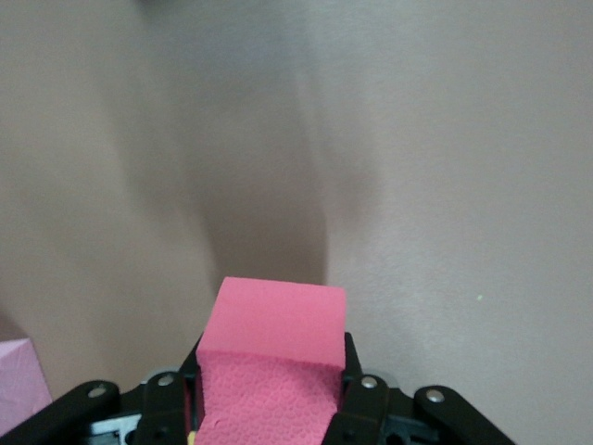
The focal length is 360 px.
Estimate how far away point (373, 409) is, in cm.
10.1
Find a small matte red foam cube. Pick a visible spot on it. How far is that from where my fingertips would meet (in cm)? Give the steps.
Where the fingertips would meet: at (276, 362), depth ≈ 16.4 cm
Small matte red foam cube: at (271, 366), depth ≈ 12.9 cm
Ahead = object depth - fingertip depth = 12.9 - 16.4 = -3.5 cm
Right of the fingertips ≈ 0.0 cm
Down from the fingertips ≈ -1.2 cm
Straight-line distance = sqrt(ahead^2 + right^2 + down^2) = sqrt((-3.5)^2 + 0.0^2 + (-1.2)^2) = 3.7 cm
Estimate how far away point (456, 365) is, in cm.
21.8
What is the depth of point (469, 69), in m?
0.184
